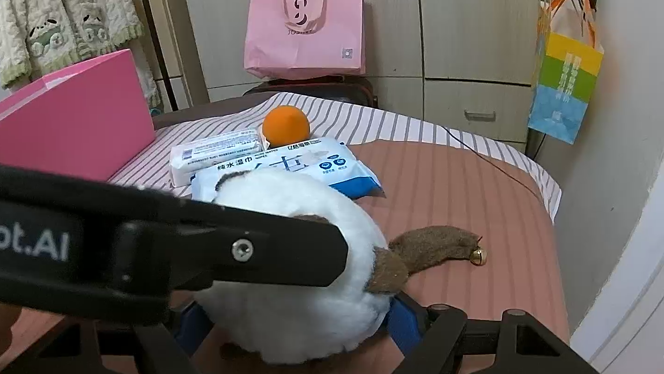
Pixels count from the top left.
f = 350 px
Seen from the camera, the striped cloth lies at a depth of 0.32 m.
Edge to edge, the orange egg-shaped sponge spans 0.04 m.
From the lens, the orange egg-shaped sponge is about 0.26 m away.
